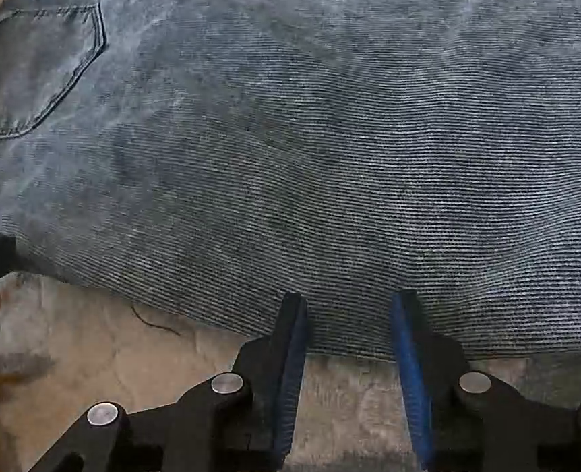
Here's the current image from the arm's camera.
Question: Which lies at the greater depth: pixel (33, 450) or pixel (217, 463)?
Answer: Pixel (33, 450).

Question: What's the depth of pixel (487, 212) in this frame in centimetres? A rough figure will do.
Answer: 11 cm.

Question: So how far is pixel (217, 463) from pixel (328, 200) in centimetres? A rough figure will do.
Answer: 9 cm.

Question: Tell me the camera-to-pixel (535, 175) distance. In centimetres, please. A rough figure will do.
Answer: 11 cm.

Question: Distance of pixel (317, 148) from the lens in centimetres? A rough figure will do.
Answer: 14 cm.

